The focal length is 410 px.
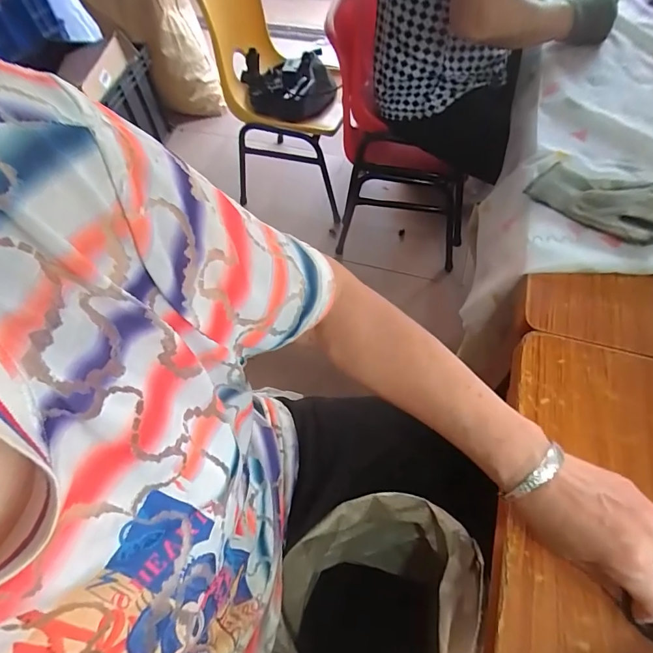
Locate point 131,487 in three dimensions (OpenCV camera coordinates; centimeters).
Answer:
(-10.4, 8.7, 22.0)

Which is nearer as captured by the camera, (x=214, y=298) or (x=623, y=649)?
(x=214, y=298)

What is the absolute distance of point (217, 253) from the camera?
0.244 metres

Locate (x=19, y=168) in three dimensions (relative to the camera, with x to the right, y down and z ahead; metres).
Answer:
(-0.119, -0.061, 0.159)

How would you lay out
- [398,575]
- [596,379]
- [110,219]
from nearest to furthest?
[110,219] → [596,379] → [398,575]

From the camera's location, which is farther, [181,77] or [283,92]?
[181,77]

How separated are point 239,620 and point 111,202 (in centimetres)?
32.1

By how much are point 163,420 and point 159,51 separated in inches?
64.90

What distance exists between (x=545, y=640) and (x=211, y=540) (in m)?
0.276

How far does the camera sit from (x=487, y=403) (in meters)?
0.336

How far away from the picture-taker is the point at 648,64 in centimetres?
70.7

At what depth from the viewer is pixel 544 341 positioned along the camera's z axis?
1.484ft

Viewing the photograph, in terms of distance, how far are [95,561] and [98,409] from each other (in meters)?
0.072

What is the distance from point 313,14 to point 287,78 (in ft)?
2.637

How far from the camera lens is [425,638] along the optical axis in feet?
2.301

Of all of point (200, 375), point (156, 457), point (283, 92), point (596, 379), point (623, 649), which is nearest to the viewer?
point (156, 457)

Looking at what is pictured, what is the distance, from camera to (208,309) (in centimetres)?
25.8

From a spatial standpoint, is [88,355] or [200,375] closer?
[88,355]

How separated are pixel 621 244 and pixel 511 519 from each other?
1.191 ft

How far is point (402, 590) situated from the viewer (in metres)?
0.748

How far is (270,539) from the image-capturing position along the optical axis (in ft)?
1.360

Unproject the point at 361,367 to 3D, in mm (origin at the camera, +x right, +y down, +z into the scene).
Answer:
(30, 35, 352)

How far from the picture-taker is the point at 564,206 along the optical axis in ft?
1.763
